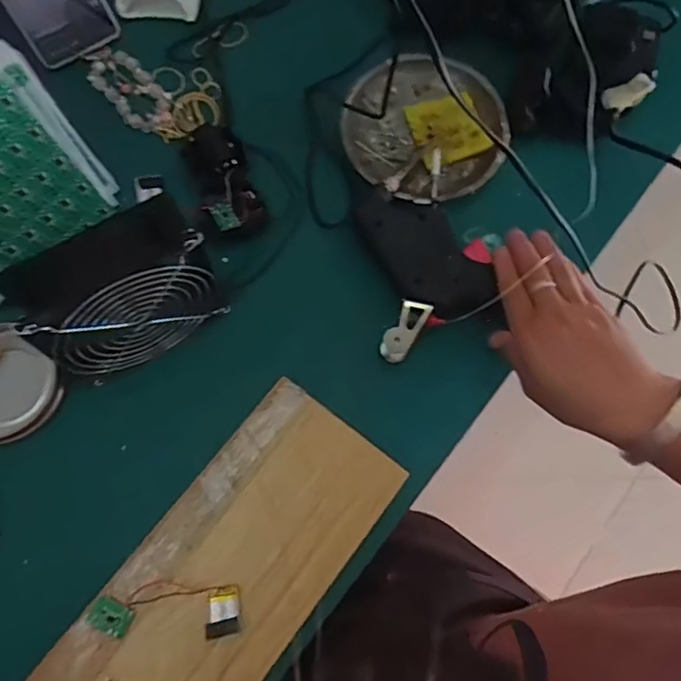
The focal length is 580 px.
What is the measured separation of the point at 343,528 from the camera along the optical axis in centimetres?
41.0

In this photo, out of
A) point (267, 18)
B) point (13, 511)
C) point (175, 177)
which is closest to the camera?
point (13, 511)

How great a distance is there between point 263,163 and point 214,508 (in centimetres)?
29.5

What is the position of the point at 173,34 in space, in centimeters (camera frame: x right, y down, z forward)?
(-16.0, -29.3, 55.2)

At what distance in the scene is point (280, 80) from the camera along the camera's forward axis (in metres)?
0.529

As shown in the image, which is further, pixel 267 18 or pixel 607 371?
pixel 267 18

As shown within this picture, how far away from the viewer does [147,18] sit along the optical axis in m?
0.554

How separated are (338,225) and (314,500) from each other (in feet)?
0.741

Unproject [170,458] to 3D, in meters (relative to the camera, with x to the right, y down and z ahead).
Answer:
(-0.127, 0.088, 0.435)

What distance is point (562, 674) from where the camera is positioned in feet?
0.849

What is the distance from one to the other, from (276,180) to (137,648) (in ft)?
1.214

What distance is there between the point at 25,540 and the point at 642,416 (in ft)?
1.380

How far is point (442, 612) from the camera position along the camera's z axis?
344 mm

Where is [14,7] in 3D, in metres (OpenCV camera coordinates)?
(-0.283, -0.290, 0.502)

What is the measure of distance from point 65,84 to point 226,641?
18.98 inches

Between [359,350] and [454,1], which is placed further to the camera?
[454,1]

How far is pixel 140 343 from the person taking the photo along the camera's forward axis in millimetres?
411

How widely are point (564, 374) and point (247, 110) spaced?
36.0 cm

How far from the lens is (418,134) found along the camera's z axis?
0.522 meters

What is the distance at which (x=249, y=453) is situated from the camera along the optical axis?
42.2 centimetres

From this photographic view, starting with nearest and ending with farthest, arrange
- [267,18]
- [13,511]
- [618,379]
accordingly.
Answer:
[618,379]
[13,511]
[267,18]

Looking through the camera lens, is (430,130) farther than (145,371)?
Yes

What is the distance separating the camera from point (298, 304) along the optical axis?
0.461 meters
